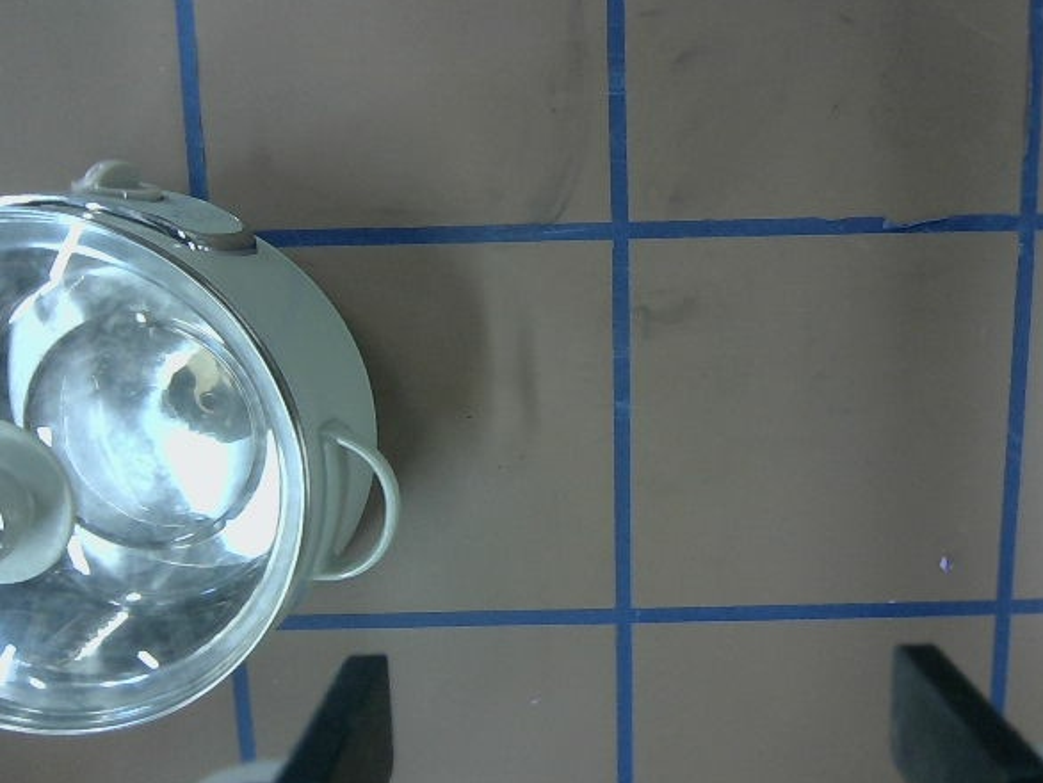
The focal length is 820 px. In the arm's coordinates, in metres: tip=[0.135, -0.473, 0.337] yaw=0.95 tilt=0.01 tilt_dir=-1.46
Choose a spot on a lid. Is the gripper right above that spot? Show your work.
Lid: at (152, 467)
Going straight down, the gripper lands at: (600, 401)
Gap right in the image ≈ -0.247 m
Gap up in the image ≈ -0.024 m
Image right, in the arm's axes = (cos(yaw), sin(yaw)) = (cos(0.95), sin(0.95)) = (0.582, 0.813)
Image up, in the arm's axes = (-sin(yaw), cos(yaw)) = (-0.813, 0.582)
Move = gap right × image right + gap up × image up = -0.247 × (0.582, 0.813) + (-0.024) × (-0.813, 0.582) = (-0.124, -0.215) m
Goal = tip + move = (0.135, -0.473) + (-0.124, -0.215) = (0.011, -0.688) m
Length of the move = √((-0.124)² + (-0.215)²) = 0.248 m
Lined up (within 0.02 m)? 0.248 ≥ 0.02, so no
